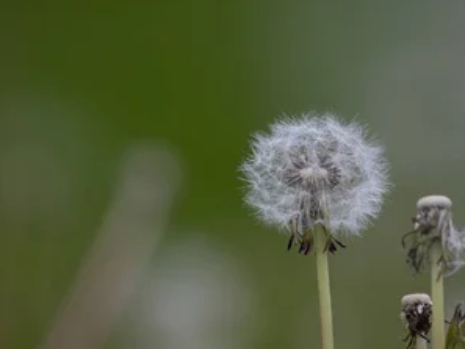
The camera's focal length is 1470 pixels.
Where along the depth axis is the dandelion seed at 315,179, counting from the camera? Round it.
About 0.44 m
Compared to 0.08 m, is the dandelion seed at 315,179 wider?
No
